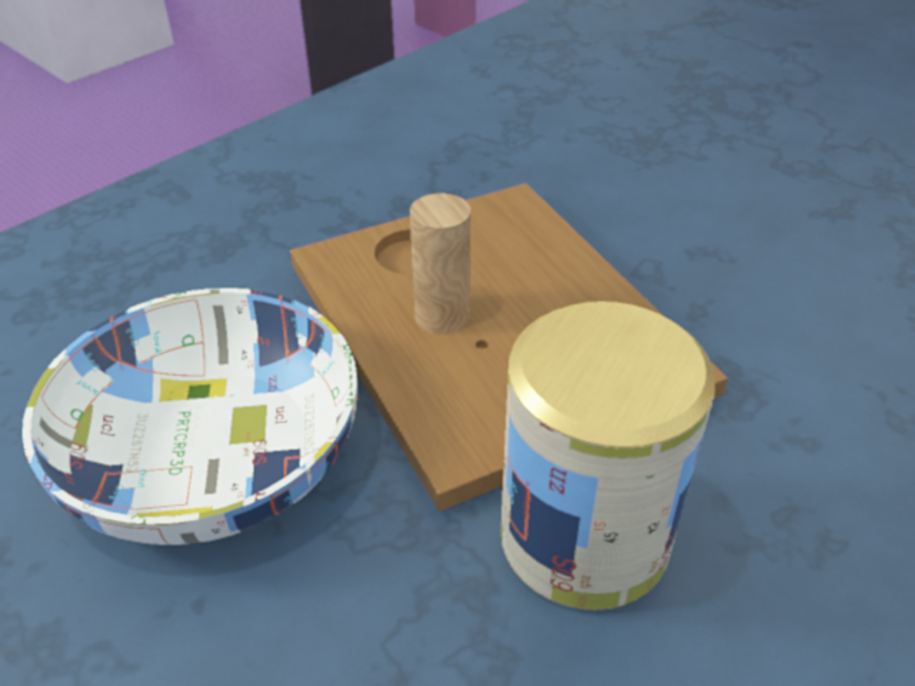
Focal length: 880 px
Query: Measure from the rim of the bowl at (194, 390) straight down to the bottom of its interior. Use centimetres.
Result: 3.7
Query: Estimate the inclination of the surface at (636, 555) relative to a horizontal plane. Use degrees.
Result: 90
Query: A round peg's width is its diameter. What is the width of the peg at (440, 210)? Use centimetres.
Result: 3.0
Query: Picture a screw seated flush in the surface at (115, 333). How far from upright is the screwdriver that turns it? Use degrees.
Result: 84
